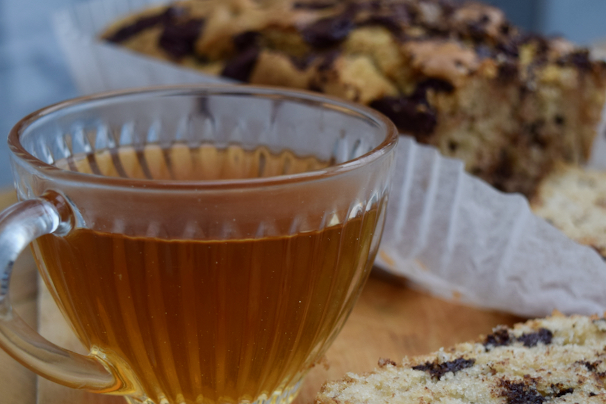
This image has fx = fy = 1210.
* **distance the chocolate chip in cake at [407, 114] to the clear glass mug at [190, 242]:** 148 millimeters.
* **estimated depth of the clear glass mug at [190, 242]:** 271 millimeters.
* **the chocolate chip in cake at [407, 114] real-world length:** 22 millimeters.
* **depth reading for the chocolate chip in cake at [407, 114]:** 400 millimeters.
